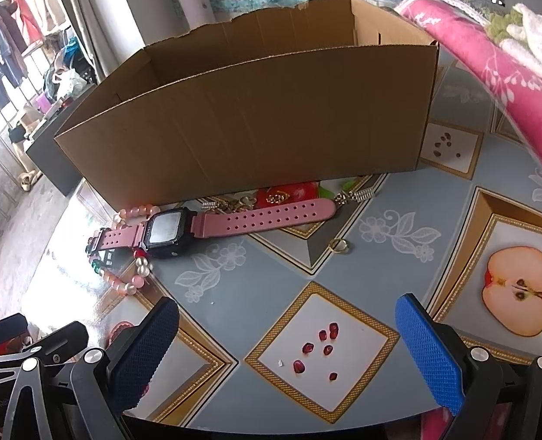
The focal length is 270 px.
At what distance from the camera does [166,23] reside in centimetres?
148.8

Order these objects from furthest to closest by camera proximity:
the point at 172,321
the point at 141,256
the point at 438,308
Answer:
the point at 141,256
the point at 438,308
the point at 172,321

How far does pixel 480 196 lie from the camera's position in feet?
0.546

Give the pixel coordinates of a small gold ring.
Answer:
[340, 245]

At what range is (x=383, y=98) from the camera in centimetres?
15.3

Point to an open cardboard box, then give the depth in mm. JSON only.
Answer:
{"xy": [264, 123], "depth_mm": 175}

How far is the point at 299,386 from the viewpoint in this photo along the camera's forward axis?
0.130 metres

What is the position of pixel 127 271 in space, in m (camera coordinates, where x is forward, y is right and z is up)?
(0.204, -0.124, -0.043)

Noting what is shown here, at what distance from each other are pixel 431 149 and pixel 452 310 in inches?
5.85

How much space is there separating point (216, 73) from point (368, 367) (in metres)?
0.194

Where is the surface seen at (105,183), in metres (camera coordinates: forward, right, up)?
(0.224, -0.162, 0.036)

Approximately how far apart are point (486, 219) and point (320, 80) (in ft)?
0.520

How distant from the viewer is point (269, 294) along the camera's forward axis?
0.554 ft

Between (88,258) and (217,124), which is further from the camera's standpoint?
(88,258)

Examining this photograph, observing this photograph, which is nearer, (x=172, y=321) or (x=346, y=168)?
(x=172, y=321)

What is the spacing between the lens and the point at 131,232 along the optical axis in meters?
0.220

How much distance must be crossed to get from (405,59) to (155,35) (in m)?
1.977

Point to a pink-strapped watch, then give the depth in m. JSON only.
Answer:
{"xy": [203, 227], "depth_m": 0.212}

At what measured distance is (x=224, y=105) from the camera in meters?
0.164

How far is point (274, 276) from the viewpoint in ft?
0.579
